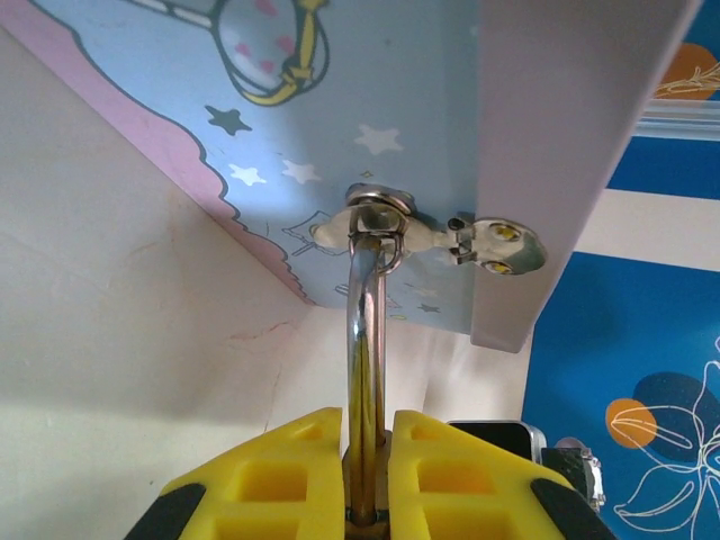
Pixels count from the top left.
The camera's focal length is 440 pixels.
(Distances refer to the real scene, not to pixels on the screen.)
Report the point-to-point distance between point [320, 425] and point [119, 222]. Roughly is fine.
0.05 meters
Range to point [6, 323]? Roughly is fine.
0.06 meters
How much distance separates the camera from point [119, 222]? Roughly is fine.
0.08 meters
